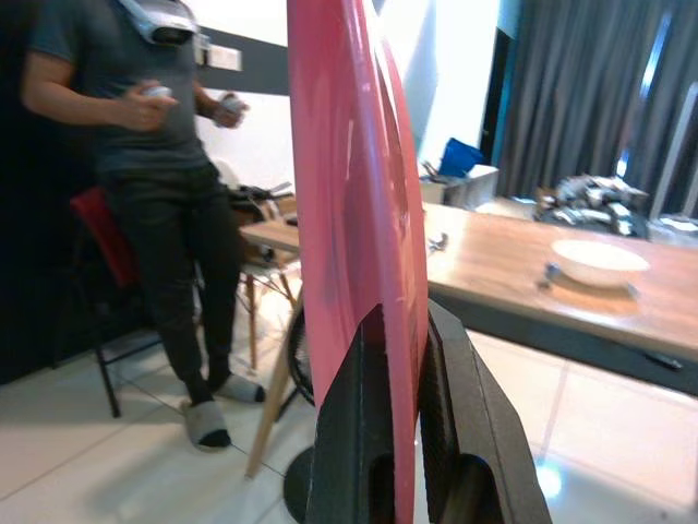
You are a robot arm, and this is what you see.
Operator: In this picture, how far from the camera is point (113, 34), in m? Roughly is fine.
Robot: Around 1.01 metres.
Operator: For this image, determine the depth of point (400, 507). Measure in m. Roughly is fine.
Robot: Around 0.07 metres.
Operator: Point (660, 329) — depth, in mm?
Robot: Around 610 millimetres.
